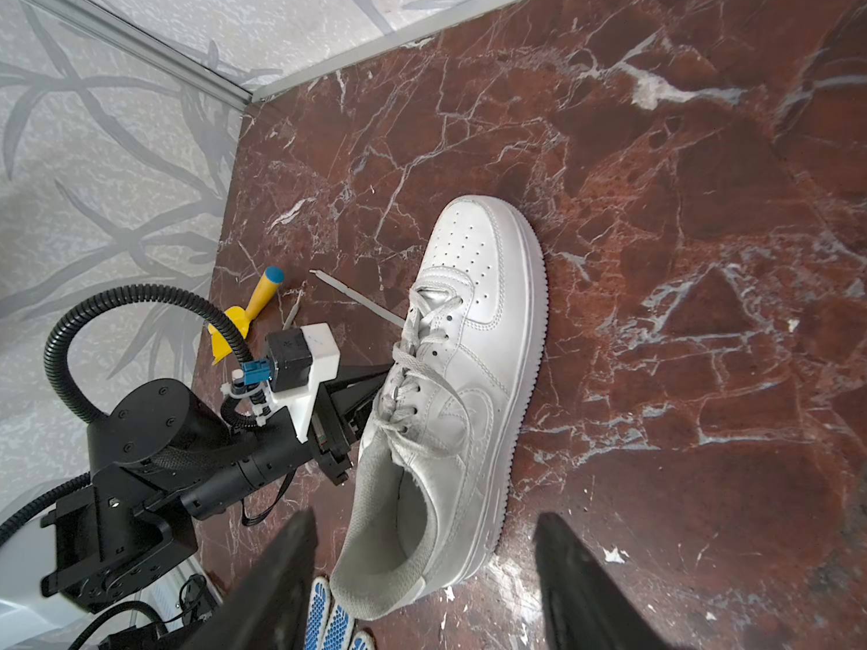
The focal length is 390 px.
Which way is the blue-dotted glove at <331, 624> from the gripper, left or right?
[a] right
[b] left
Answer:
b
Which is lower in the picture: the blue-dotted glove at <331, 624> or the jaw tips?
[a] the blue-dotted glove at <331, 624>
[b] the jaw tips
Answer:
a
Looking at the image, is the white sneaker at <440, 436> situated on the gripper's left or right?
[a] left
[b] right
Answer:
b
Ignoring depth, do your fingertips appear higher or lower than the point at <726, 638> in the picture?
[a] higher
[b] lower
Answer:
a
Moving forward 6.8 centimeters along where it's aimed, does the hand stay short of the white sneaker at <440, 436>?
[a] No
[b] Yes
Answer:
b
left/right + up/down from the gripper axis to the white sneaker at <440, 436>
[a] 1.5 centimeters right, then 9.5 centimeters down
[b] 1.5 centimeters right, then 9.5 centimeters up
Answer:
a
